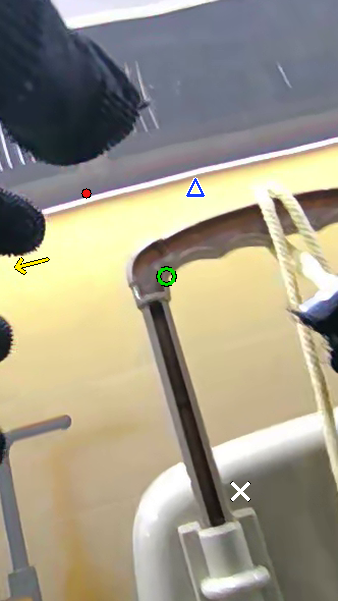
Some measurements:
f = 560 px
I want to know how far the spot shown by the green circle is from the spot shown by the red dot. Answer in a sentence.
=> The spot shown by the green circle and the spot shown by the red dot sit about 292 mm from each other.
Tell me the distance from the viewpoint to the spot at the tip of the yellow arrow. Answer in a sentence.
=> The camera depth at the spot at the tip of the yellow arrow is 464 mm.
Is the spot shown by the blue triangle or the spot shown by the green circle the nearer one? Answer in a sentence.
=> Of the spot shown by the blue triangle and the spot shown by the green circle, the camera is closer to the spot shown by the green circle.
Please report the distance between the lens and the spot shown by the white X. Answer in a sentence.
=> The spot shown by the white X appears at a camera distance of 207 mm.
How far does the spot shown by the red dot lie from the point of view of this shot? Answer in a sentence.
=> From the viewpoint of this photo, the spot shown by the red dot is 500 mm away.
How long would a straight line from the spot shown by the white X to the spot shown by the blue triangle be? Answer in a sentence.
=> The spot shown by the white X and the spot shown by the blue triangle sit about 344 mm from each other.
